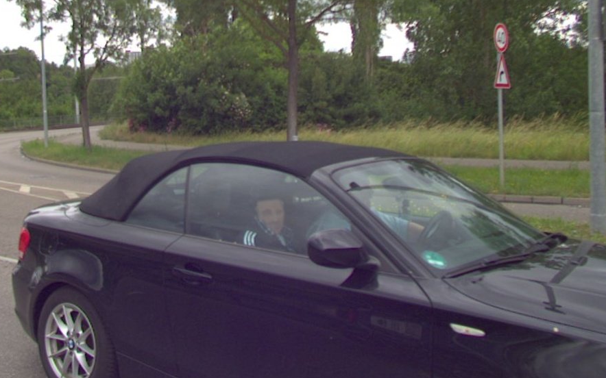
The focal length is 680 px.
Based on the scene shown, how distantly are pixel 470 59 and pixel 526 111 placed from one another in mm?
4230

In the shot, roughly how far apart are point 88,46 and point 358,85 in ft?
47.0

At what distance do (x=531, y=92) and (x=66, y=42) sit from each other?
25.8 meters

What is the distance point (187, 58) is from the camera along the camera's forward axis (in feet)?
108

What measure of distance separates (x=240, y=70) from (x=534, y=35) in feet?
68.2

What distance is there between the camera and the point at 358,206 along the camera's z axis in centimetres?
400

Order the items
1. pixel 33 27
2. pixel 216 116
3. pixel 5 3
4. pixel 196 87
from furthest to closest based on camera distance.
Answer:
pixel 196 87
pixel 216 116
pixel 33 27
pixel 5 3

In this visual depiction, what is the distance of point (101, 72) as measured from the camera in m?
28.8

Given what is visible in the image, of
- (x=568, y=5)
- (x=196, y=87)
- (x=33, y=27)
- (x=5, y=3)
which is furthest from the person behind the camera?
(x=568, y=5)

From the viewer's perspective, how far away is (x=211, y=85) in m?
33.1

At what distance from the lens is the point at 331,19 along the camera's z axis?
23.3m

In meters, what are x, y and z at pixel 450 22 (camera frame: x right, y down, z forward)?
(8.18, -9.23, 40.32)

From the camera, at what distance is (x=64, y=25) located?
24.2m

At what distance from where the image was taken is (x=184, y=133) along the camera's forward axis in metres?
34.0

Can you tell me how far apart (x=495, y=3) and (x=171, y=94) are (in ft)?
62.3

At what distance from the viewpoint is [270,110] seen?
3442 cm

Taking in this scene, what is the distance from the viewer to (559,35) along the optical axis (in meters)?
41.2

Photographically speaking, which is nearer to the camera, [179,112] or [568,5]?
[179,112]

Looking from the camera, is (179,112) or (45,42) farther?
(179,112)

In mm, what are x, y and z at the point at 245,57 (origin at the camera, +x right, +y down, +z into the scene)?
(-2832, -6275, 33370)

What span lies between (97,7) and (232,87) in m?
11.2

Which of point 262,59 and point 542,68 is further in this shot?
point 542,68

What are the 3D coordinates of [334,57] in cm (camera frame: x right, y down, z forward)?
(157, -647, 3517)
